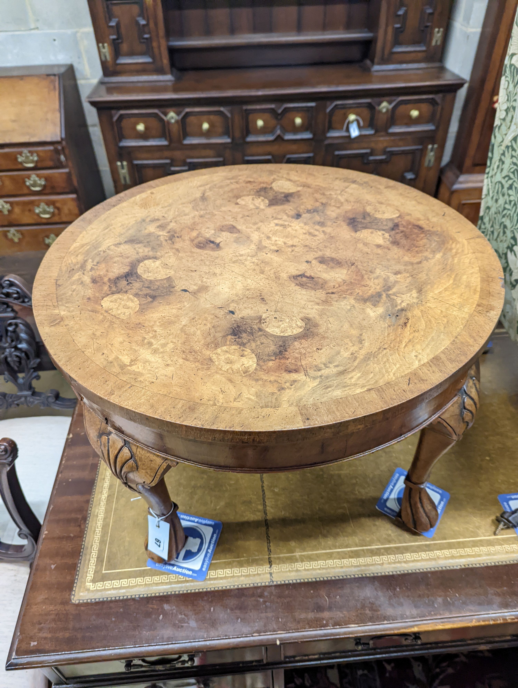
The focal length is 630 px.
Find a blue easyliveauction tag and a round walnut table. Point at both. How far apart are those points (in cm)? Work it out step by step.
Blue easyliveauction tag: pixel (194, 548), depth ≈ 115.3 cm
Round walnut table: pixel (270, 326), depth ≈ 96.7 cm
Gap in the image plane ≈ 42.6 cm
Depth gap = 115.3 − 96.7 = 18.6 cm
Total distance = √(gap in the image plane² + depth gap²) = √(42.6² + 18.6²) = 46.5 cm
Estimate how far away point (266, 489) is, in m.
1.27
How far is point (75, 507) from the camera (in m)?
1.22
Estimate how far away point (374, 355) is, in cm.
91.5
